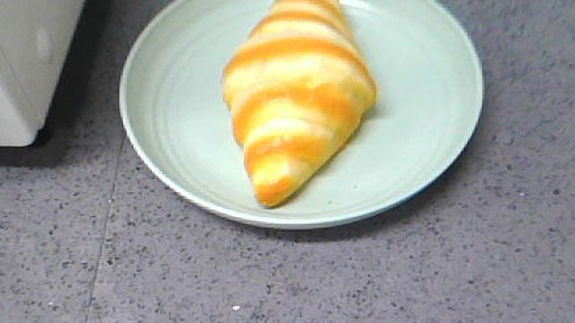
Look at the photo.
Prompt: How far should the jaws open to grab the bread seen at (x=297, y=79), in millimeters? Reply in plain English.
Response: A gripper closing on the bread seen at (x=297, y=79) needs an opening of about 75 millimeters.

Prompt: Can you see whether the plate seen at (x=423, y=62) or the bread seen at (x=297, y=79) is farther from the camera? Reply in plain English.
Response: Of the plate seen at (x=423, y=62) and the bread seen at (x=297, y=79), the one with the larger depth is the plate.

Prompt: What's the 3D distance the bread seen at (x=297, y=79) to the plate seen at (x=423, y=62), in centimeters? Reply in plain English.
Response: The bread seen at (x=297, y=79) and the plate seen at (x=423, y=62) sit about 9.4 centimeters from each other.

